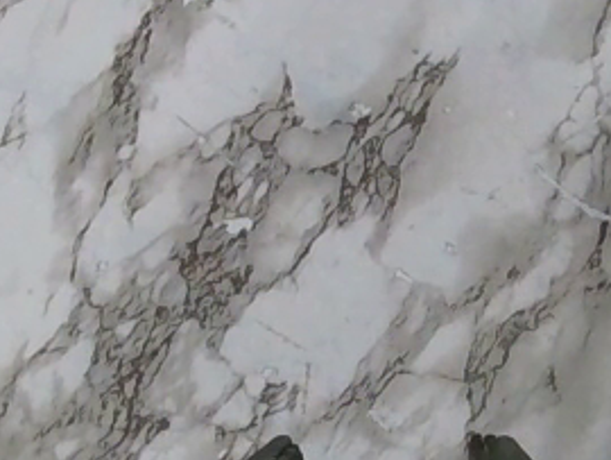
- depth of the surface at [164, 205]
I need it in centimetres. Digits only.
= 30
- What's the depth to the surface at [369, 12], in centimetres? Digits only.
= 32
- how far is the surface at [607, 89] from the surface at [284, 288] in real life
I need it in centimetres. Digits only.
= 13
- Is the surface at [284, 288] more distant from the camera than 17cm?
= Yep
